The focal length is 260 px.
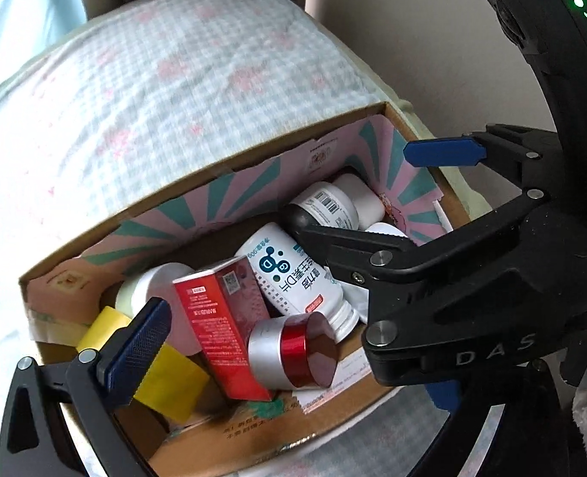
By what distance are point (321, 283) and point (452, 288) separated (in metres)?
0.135

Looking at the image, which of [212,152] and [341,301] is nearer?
[341,301]

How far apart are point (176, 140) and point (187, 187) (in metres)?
0.138

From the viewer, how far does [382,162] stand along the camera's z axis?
21.4cm

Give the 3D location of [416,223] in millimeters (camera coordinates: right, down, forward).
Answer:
(107, -12, 212)

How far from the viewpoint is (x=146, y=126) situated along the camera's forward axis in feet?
0.804

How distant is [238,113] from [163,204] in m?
0.169

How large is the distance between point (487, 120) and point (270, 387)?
1.626 ft

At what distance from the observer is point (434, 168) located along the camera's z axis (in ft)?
0.549

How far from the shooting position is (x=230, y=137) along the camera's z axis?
0.840 ft

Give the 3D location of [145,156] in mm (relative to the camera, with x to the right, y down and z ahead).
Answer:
(-157, -86, 238)

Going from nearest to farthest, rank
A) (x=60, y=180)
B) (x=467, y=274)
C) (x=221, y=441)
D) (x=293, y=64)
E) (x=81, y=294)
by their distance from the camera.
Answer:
(x=467, y=274), (x=221, y=441), (x=81, y=294), (x=60, y=180), (x=293, y=64)

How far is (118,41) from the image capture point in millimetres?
269

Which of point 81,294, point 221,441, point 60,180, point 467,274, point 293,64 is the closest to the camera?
point 467,274

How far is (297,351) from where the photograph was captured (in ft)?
0.486

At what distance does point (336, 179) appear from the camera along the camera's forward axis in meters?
0.245

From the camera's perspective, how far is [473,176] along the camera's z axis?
1.342 ft

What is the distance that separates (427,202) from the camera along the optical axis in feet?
0.614

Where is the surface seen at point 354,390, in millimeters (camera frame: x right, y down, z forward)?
(39, 96, 143)

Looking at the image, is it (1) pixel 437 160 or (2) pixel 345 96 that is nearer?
(1) pixel 437 160

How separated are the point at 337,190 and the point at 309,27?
0.310 metres

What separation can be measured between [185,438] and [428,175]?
11.21 inches

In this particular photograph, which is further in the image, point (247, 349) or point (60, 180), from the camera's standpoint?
point (60, 180)
